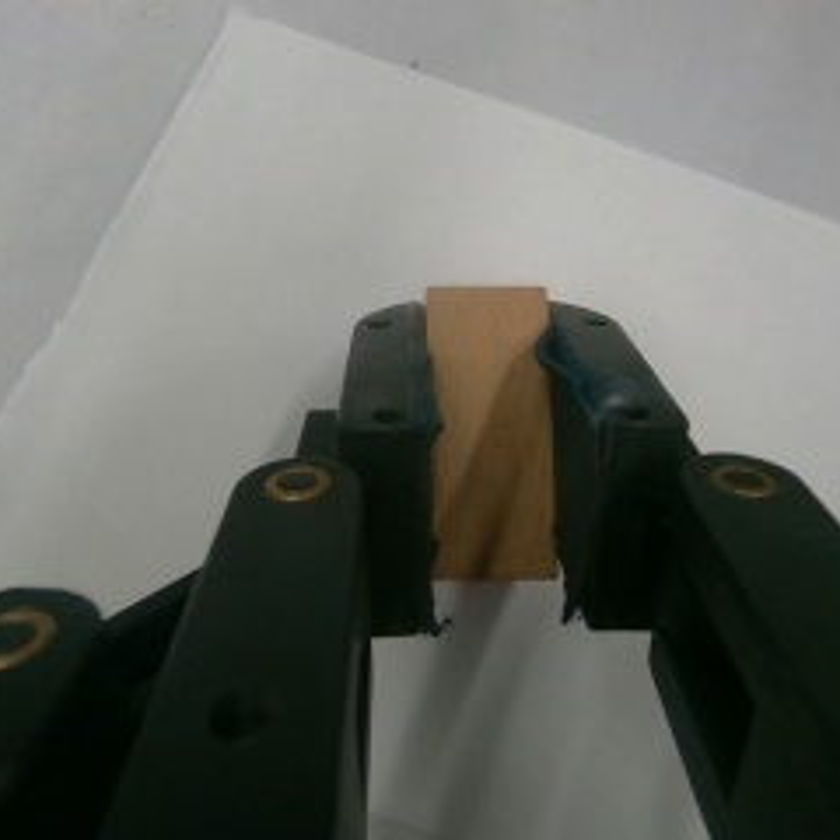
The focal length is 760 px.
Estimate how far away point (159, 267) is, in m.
0.11
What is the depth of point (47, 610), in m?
0.06
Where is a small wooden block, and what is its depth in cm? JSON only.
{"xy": [491, 428], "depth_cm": 9.8}
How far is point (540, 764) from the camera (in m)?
0.10
